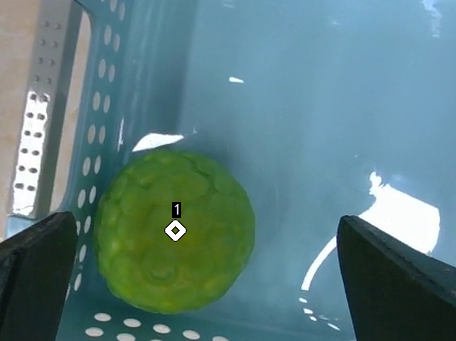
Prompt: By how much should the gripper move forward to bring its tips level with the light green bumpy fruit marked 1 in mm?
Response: 19 millimeters

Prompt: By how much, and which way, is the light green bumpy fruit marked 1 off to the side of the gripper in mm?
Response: Left 11 millimeters

